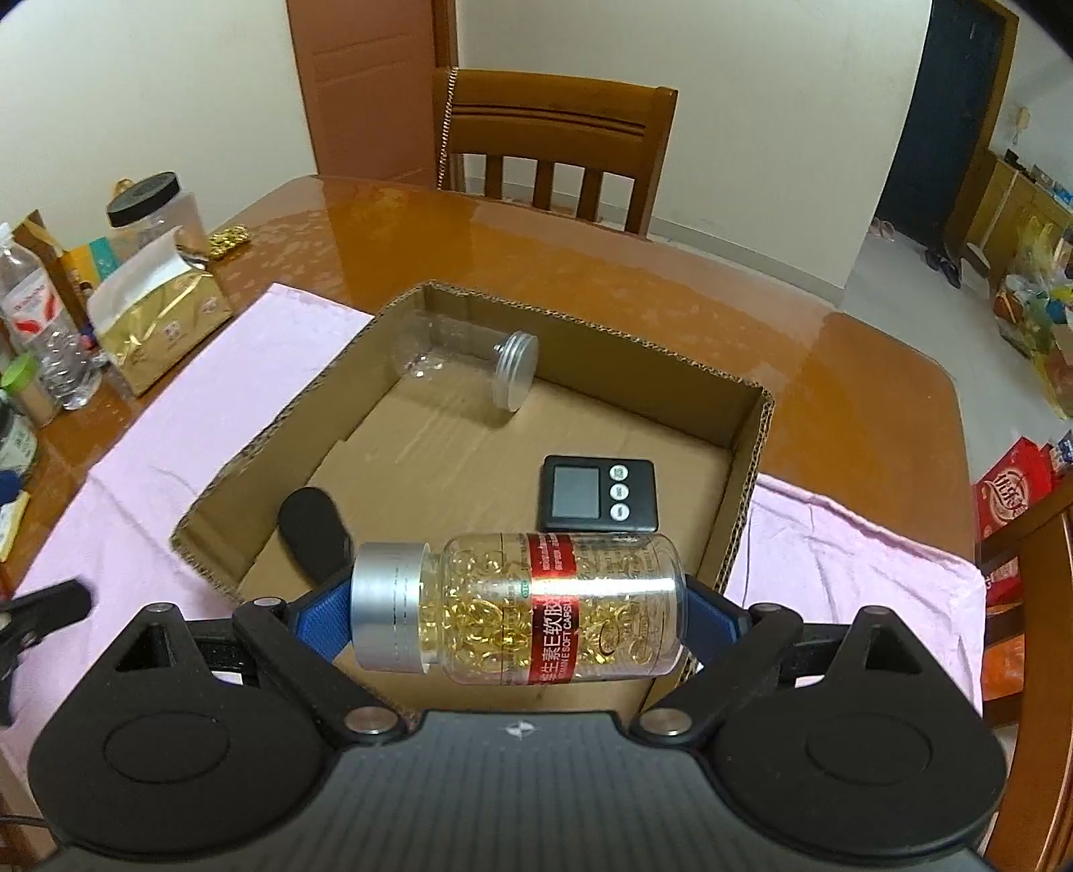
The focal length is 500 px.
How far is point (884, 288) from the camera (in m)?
1.820
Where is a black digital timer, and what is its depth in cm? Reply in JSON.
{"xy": [587, 495], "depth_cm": 29.0}
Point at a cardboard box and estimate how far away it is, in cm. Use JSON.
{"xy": [415, 458], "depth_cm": 31.8}
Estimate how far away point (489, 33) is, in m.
1.483
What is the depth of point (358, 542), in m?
0.281
